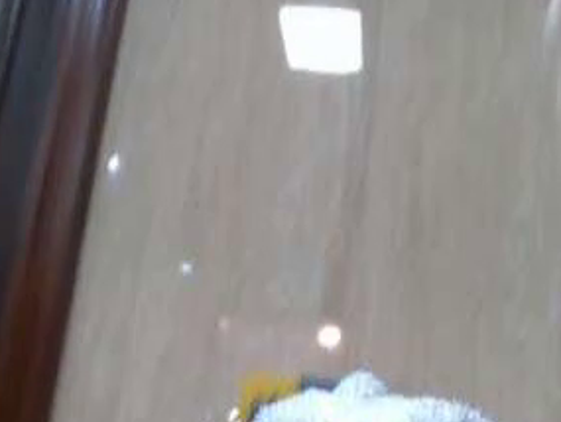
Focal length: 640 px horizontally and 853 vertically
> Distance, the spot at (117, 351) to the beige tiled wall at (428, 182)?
Roughly 20.2 centimetres.
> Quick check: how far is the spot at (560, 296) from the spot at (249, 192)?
Roughly 19.1 centimetres.
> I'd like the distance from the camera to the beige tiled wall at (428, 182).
Roughly 39.0 centimetres.
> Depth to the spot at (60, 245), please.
Roughly 39.8 centimetres.
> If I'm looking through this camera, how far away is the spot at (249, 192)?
Roughly 40.6 centimetres.
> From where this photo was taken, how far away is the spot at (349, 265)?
Roughly 38.2 centimetres.
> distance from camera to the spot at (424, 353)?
Roughly 36.2 centimetres.
